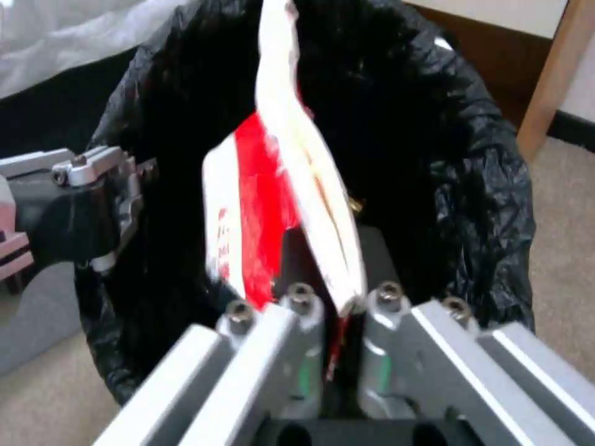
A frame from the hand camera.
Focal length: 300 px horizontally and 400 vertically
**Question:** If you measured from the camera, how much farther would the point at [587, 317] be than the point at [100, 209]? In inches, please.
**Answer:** 13.6 inches

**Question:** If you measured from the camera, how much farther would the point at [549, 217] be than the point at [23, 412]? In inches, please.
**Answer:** 5.4 inches

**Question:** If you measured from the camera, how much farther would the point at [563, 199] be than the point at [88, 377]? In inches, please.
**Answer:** 5.5 inches

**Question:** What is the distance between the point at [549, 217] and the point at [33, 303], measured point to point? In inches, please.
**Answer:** 38.4 inches

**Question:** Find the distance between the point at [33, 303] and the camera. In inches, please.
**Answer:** 19.2 inches

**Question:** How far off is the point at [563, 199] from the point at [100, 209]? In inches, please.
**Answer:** 33.2 inches

